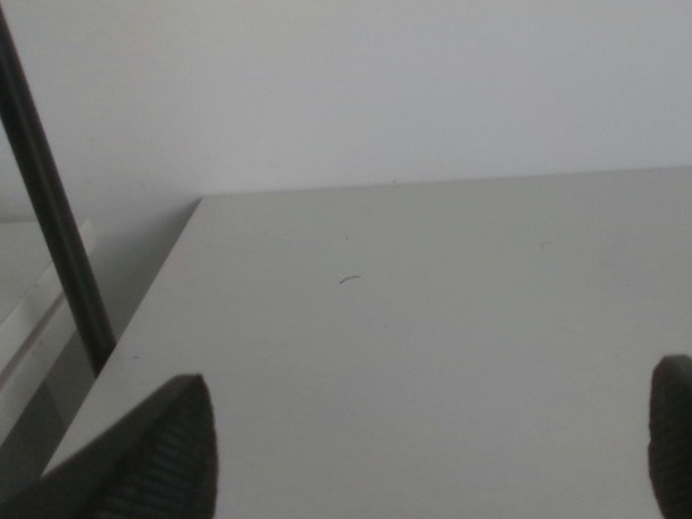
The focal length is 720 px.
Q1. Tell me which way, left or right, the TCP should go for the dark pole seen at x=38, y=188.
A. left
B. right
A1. A. left

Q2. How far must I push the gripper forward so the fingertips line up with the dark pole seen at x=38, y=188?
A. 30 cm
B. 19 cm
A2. A. 30 cm

